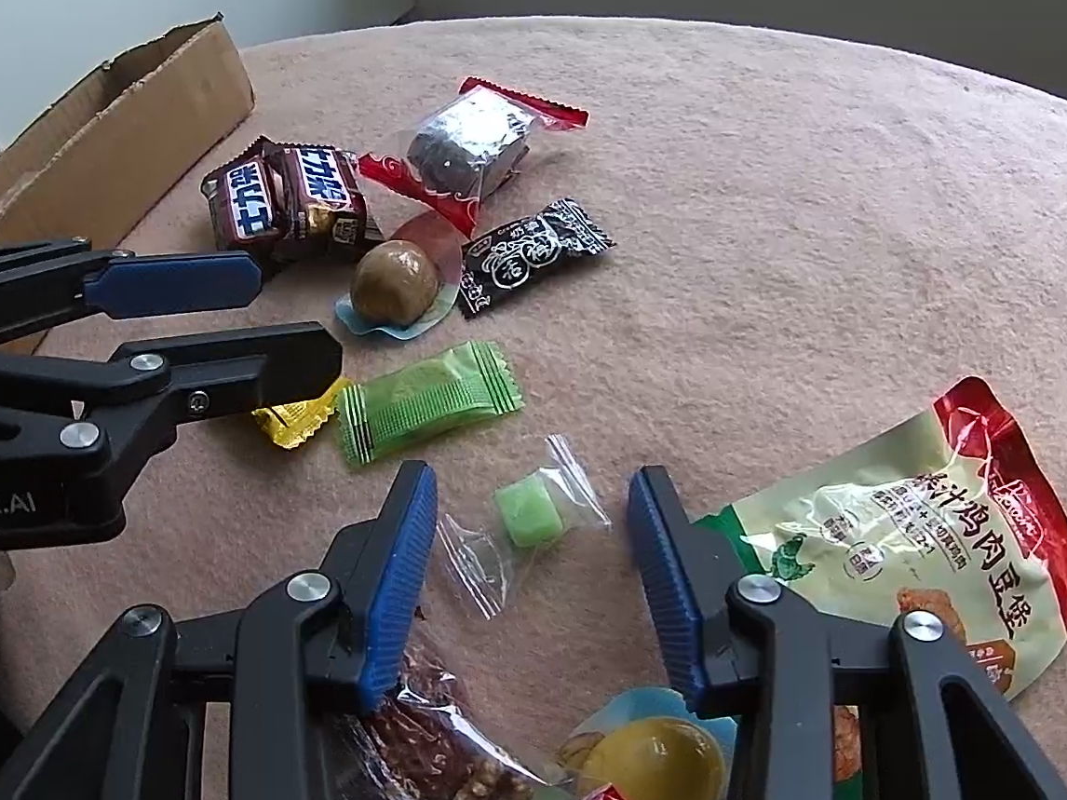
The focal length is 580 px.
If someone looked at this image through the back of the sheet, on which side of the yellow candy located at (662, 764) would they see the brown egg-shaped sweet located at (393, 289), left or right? right
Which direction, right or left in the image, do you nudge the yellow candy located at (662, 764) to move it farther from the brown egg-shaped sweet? right
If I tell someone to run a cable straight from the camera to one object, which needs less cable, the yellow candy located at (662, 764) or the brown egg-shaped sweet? the yellow candy
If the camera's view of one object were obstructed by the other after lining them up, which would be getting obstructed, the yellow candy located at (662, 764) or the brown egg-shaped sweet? the brown egg-shaped sweet
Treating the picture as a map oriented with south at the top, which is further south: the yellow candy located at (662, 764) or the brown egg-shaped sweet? the brown egg-shaped sweet
